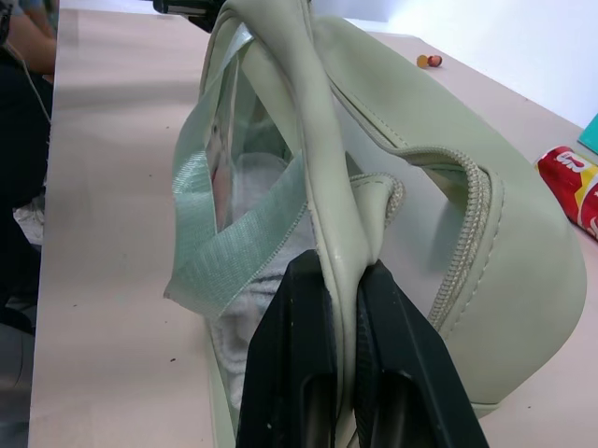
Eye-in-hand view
the surface at 84,333 distance from viewpoint = 204 millimetres
the surface at 365,79 or the surface at 537,324 farther away = the surface at 365,79
the surface at 140,125/the surface at 338,301 closer to camera = the surface at 338,301
